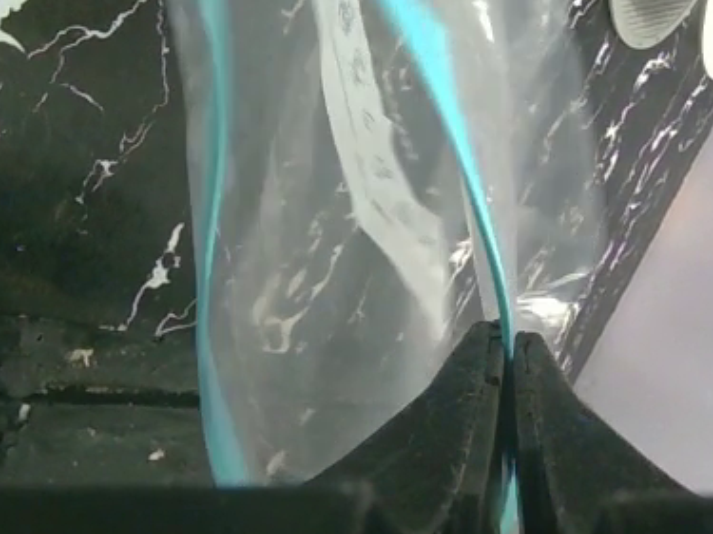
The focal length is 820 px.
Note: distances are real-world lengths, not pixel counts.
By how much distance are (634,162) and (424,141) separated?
1.089 feet

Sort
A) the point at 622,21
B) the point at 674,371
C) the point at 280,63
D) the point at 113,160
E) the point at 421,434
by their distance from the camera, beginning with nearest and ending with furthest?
the point at 421,434
the point at 113,160
the point at 280,63
the point at 622,21
the point at 674,371

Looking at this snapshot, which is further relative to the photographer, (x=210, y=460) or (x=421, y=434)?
(x=210, y=460)

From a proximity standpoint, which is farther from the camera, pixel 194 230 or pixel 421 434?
pixel 194 230

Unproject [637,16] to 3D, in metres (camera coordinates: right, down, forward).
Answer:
(0.188, -0.169, 0.525)

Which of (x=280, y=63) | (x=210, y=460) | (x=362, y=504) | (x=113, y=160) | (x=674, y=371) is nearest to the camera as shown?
(x=362, y=504)

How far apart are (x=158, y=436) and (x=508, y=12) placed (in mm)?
261

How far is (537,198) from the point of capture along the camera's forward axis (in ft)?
1.784

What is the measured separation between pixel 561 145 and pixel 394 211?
0.601 ft

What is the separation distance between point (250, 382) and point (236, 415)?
19mm

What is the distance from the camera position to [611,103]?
56.4 centimetres

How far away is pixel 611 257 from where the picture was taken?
0.731m

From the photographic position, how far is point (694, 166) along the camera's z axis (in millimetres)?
844

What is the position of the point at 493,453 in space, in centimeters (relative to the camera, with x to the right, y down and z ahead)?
(1.5, 2.1, 9.1)

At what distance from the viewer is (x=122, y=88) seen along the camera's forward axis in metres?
0.273

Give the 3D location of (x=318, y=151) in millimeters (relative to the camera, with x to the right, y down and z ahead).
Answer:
(-14, -48, 348)

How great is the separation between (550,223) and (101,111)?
15.06 inches

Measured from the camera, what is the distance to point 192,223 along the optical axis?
324 mm

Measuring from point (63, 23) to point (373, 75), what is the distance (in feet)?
0.450

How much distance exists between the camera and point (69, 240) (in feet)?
0.937

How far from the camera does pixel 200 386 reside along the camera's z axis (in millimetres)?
382

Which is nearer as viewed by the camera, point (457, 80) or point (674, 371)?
point (457, 80)

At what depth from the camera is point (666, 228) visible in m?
0.848
